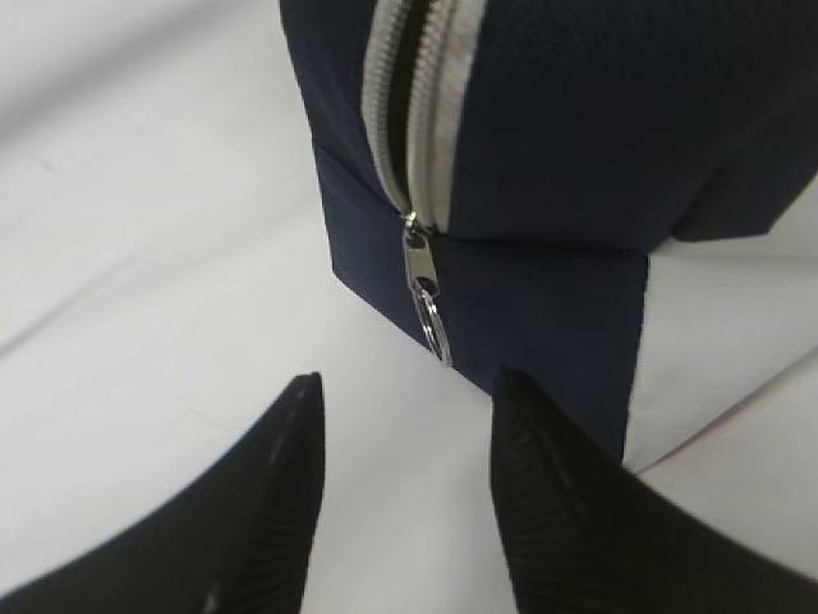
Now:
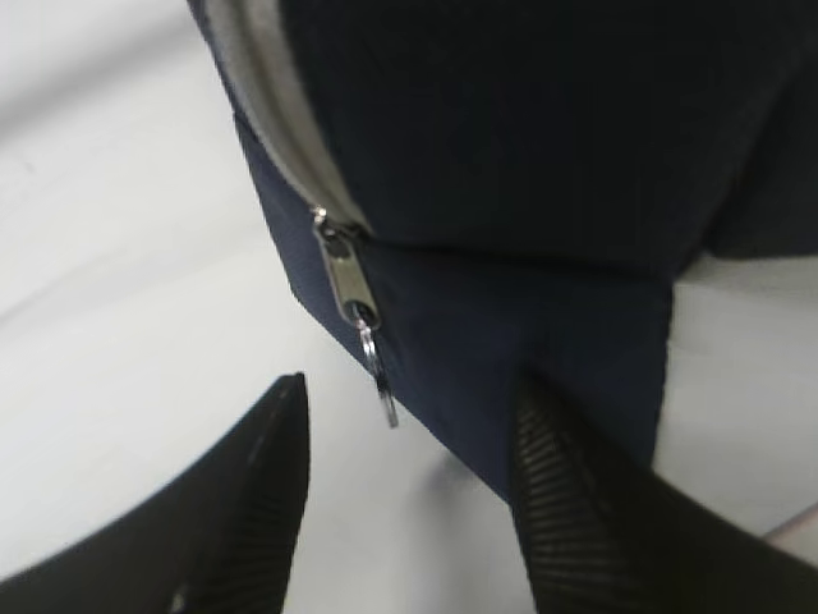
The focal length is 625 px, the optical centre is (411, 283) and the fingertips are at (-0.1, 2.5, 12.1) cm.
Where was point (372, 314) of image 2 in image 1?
[434, 286]
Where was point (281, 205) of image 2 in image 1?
[357, 207]
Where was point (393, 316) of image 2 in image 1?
[448, 288]
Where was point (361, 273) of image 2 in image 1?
[431, 258]
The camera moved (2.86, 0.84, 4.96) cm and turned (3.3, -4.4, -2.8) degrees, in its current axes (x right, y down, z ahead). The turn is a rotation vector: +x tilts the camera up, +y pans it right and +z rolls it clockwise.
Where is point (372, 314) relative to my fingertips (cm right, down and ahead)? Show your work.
Match in image 1: (434, 286)
Lens distortion: small
With the camera's turn undone = (434, 286) rotated by (-3.3, 4.4, 2.8) degrees = (481, 324)
Parallax in x = 481 - 372 = 109 px
Pixels from centre = 481 - 411 = 70 px
Depth = (focal length * move right - pixels from centre * move ahead) / parallax = (625 * 2.86 - 70 * 4.96) / 109 = (1787.5 - 347.2) / 109 = 1440.3 / 109 = 13.2 cm
Right of the camera = (x - centre x) * depth / focal length = (372 - 411) * 13.2 / 625 = -0.8 cm
Down from the camera = (y - centre y) * depth / focal length = (314 - 283) * 13.2 / 625 = 0.7 cm
From the fingertips = (right, down, depth) - fingertips = (-0.8, 0.7, 13.2) - (-0.1, 2.5, 12.1) = (-0.7, -1.8, 1.1) cm
Is that point where the fingertips would close? no
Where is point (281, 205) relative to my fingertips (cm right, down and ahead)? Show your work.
Match in image 1: (357, 207)
Lens distortion: small
With the camera's turn undone = (357, 207) rotated by (-3.3, 4.4, 2.8) degrees = (408, 242)
Parallax in x = 408 - 281 = 127 px
Pixels from centre = 408 - 411 = -3 px
Depth = (focal length * move right - pixels from centre * move ahead) / parallax = (625 * 2.86 - (-3) * 4.96) / 127 = (1787.5 - (-14.88)) / 127 = 1802.38 / 127 = 14.2 cm
Right of the camera = (x - centre x) * depth / focal length = (281 - 411) * 14.2 / 625 = -3.0 cm
Down from the camera = (y - centre y) * depth / focal length = (205 - 283) * 14.2 / 625 = -1.8 cm
From the fingertips = (right, down, depth) - fingertips = (-3.0, -1.8, 14.2) - (-0.1, 2.5, 12.1) = (-2.9, -4.3, 2.1) cm
Is that point where the fingertips would close? no
